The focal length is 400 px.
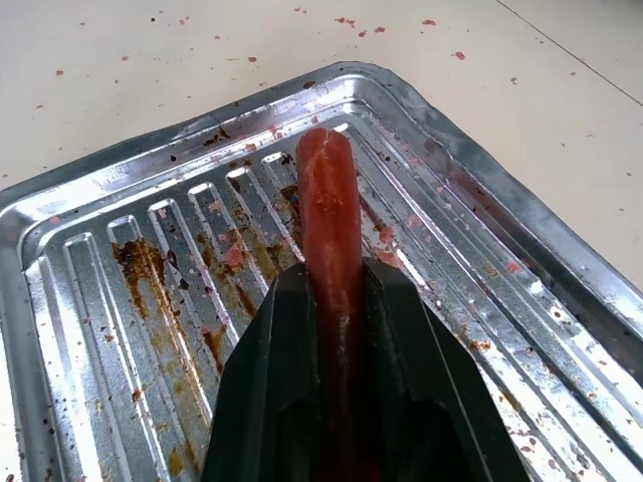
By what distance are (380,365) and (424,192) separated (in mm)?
71

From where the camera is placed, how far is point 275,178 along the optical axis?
13.0 centimetres

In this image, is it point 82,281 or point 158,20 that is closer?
point 82,281

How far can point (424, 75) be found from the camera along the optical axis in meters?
0.16

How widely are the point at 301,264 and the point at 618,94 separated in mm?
145

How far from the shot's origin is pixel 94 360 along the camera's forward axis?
0.331 ft

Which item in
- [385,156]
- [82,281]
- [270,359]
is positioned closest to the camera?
[270,359]

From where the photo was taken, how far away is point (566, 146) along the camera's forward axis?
0.14 meters

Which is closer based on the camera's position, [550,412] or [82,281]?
[550,412]

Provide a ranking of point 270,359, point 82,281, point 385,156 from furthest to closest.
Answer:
point 385,156 > point 82,281 > point 270,359

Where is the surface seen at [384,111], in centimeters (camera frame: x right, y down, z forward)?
(2.4, -4.6, 14.2)

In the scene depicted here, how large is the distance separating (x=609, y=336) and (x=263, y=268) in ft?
0.30

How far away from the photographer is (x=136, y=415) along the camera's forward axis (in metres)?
0.09

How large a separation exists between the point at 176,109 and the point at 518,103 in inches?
5.19

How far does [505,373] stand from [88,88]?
0.18m

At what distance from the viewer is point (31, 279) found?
11.2 centimetres

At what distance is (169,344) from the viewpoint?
10.3cm

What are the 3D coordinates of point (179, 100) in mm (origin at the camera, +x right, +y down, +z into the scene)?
(-54, -56, 157)

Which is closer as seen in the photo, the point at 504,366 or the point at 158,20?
the point at 504,366

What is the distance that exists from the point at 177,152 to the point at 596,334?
5.20 inches

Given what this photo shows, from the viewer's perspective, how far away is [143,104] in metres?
0.16

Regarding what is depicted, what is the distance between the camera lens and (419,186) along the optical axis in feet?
0.41

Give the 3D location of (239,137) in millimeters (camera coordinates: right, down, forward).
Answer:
(-26, -36, 137)
